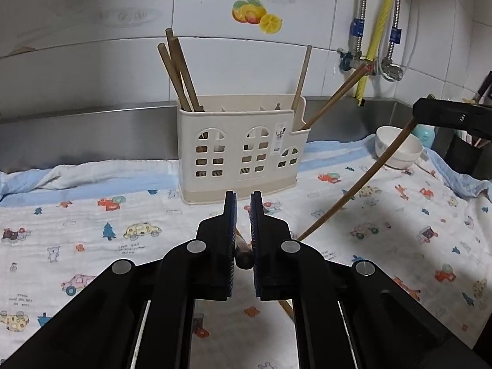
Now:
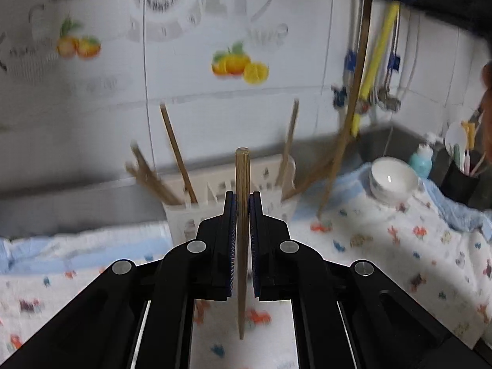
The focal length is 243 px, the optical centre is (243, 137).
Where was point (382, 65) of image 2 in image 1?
[385, 38]
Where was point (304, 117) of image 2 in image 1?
[312, 76]
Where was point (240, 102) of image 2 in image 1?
[254, 48]
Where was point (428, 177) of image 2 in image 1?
[432, 147]
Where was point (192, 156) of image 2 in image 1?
[206, 95]
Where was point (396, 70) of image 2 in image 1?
[397, 44]
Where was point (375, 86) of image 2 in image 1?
[378, 57]
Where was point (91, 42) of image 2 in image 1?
out of view
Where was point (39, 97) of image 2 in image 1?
[71, 21]
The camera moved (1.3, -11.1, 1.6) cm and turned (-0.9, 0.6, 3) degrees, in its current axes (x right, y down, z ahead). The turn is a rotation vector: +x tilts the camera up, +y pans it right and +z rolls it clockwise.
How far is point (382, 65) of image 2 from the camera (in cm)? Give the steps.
Same point in image 1: (385, 38)
Lens distortion: too large to triangulate
Estimated depth ≈ 48.8 cm
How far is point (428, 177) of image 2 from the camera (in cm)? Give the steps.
Same point in image 1: (432, 147)
Lens distortion: too large to triangulate
Estimated depth ≈ 50.9 cm
